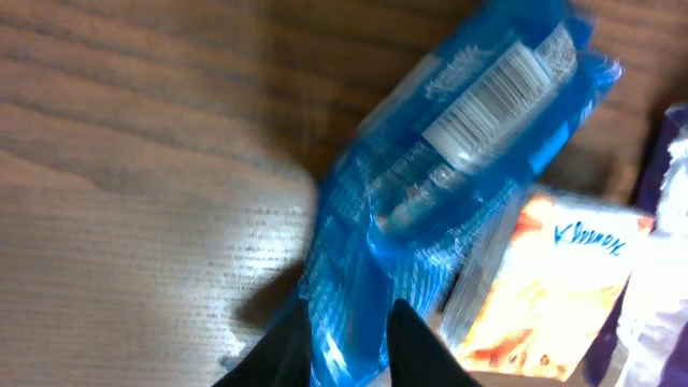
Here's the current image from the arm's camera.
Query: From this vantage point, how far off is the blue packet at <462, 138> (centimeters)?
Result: It's about 9.8 cm away.
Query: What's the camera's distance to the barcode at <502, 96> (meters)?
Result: I'd estimate 0.096 m.
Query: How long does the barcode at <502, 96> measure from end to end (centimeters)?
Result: Estimated 3.6 cm.
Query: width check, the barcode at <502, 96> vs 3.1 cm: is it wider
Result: no
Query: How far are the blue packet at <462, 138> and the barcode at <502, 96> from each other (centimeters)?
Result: 1.6 cm or so.
